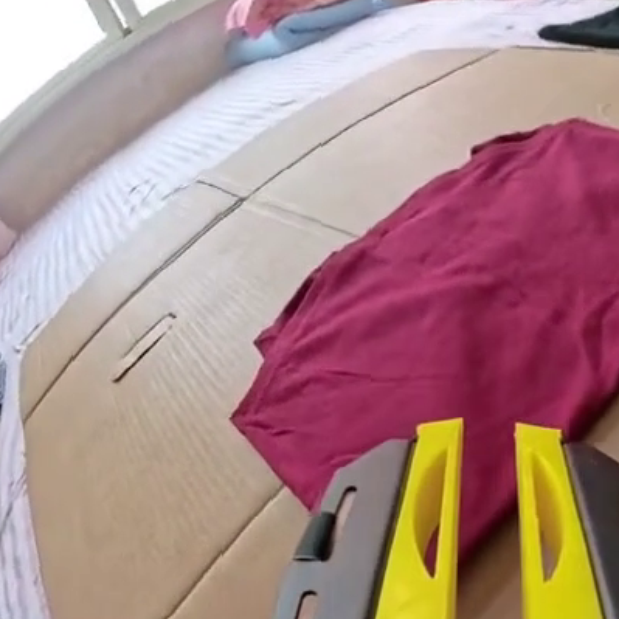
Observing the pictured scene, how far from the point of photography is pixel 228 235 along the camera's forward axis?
3.023 ft

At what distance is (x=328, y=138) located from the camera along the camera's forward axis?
107.7 centimetres

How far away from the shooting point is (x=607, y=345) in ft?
1.11

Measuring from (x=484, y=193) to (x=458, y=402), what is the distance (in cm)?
35.1

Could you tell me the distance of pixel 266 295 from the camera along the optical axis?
2.254 ft

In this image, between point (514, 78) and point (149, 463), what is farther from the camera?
point (514, 78)

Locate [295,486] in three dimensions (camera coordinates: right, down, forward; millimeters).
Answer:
(-19, 160, 394)

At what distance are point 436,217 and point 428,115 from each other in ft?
1.59

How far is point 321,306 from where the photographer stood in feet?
1.84

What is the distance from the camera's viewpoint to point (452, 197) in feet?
1.98

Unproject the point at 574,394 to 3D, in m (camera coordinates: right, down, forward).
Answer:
(0.221, 0.065, 0.317)

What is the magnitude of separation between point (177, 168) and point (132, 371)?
3.798 feet

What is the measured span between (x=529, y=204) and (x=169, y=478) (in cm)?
57.2

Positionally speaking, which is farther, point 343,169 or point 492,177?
point 343,169

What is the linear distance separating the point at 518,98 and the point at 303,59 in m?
1.75

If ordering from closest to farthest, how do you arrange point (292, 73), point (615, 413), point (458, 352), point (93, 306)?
point (615, 413), point (458, 352), point (93, 306), point (292, 73)

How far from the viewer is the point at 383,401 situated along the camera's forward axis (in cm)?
40.5

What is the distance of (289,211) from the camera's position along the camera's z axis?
0.86 m

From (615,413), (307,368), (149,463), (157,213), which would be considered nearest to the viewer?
(615,413)

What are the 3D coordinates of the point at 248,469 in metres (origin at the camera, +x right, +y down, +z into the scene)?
(-0.073, 0.167, 0.468)

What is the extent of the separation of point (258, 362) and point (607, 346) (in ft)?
1.38

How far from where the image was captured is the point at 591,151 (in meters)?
0.55
